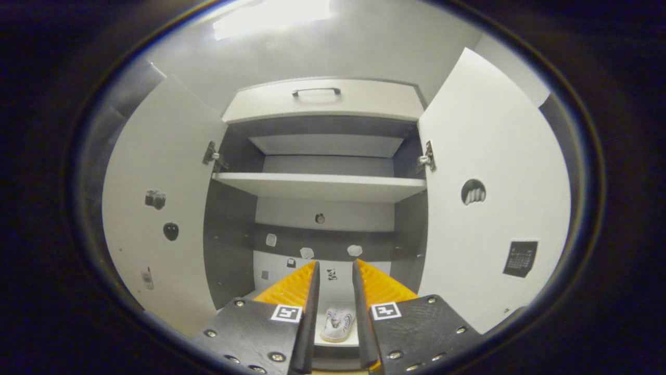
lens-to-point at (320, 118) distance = 31.9 cm
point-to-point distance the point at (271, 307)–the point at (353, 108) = 36.3 cm
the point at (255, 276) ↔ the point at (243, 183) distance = 41.2 cm
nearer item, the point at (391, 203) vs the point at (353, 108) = The point at (353, 108)
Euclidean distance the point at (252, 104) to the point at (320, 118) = 18.6 cm
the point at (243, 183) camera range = 36.5 cm
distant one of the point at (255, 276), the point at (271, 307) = The point at (255, 276)
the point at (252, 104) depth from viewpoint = 32.4 cm
